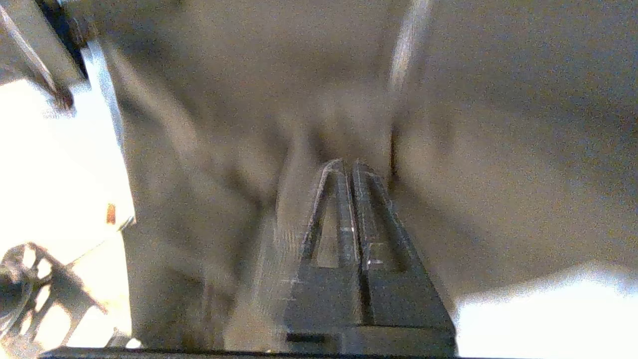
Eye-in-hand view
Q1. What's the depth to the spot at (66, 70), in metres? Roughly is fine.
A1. Close to 0.19 metres.

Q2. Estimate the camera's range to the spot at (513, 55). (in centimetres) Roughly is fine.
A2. Its depth is about 15 centimetres.

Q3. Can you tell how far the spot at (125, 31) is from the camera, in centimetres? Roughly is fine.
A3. Looks like 26 centimetres.

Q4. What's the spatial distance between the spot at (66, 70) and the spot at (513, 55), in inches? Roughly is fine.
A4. approx 10 inches

